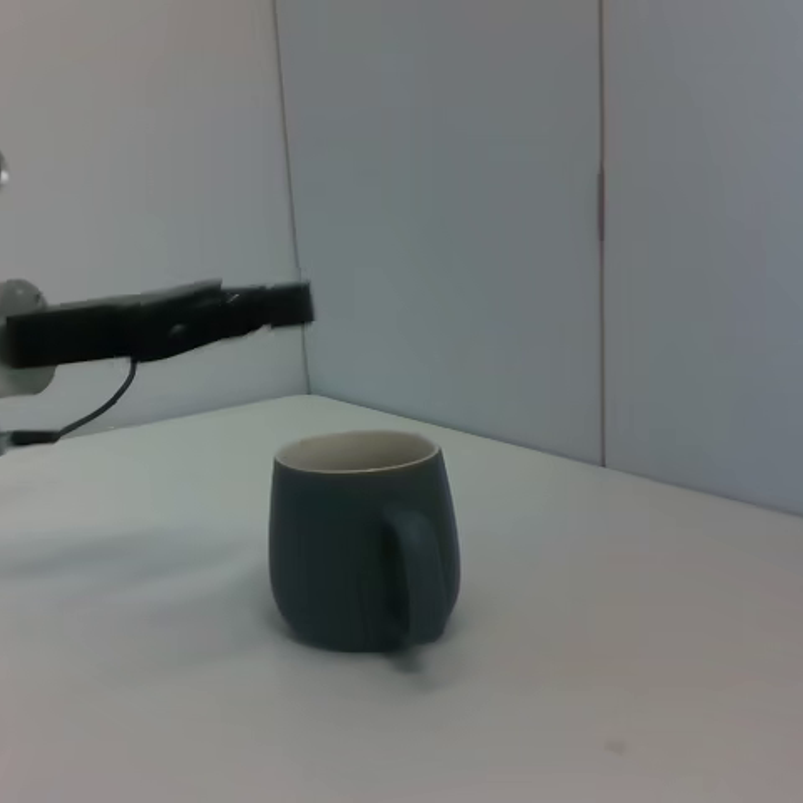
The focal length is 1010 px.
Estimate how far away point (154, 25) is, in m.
0.92
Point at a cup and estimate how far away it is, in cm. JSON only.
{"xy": [365, 552], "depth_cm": 45.8}
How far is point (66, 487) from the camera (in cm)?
77.6
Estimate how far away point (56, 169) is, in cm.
90.2
